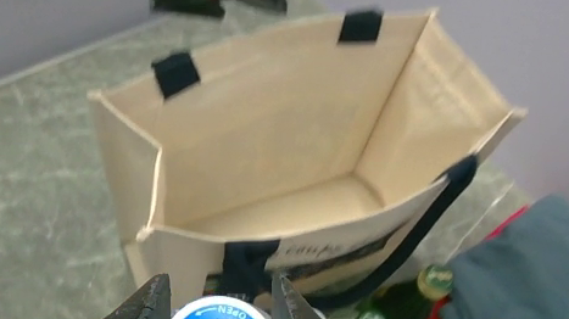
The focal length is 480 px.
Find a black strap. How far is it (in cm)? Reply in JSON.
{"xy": [177, 74], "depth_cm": 39.3}
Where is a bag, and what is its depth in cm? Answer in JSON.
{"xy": [289, 147], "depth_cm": 56.6}
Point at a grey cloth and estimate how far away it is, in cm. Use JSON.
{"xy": [522, 287], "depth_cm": 55.3}
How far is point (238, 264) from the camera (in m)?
0.329
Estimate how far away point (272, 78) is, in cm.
46.2
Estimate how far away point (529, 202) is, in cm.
67.6
